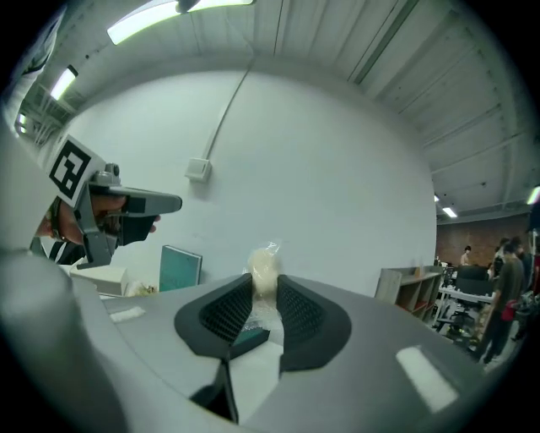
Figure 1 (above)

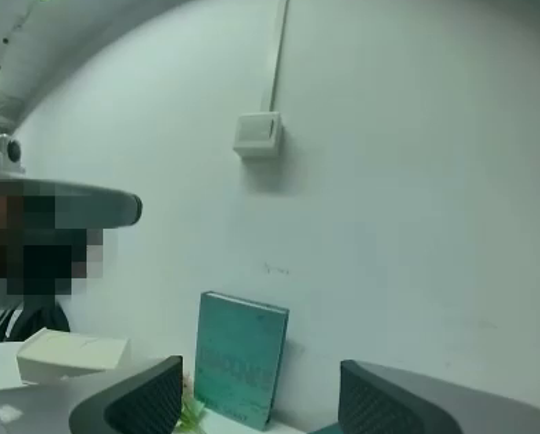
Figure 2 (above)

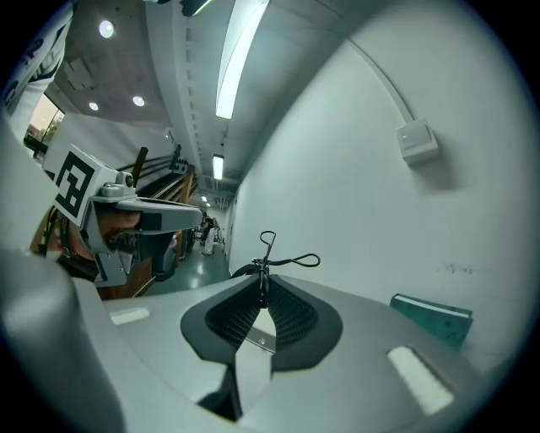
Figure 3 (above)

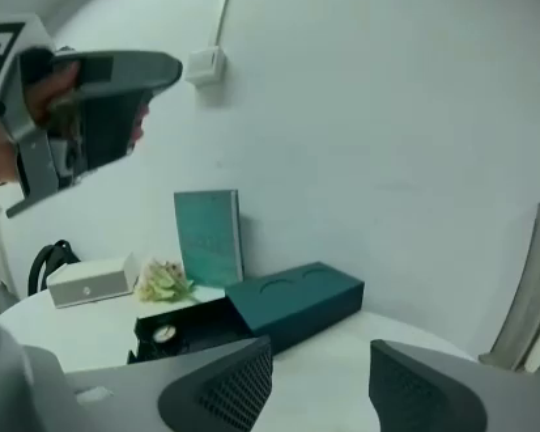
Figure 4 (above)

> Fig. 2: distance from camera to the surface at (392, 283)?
Around 12.9 in.
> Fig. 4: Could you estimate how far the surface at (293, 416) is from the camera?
Around 6.5 in.
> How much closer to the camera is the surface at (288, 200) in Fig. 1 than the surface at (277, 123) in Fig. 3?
23.8 in.
